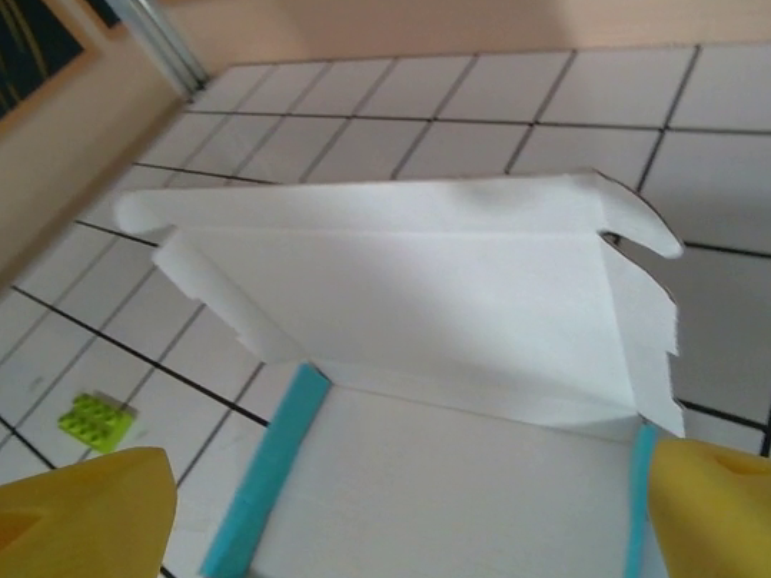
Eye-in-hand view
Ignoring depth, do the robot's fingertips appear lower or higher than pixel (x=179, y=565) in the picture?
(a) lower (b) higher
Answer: b
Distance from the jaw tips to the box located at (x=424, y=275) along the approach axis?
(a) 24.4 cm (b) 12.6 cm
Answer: b
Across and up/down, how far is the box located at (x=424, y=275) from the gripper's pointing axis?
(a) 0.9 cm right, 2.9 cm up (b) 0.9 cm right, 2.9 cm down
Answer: b
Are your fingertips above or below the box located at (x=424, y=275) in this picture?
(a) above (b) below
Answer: b
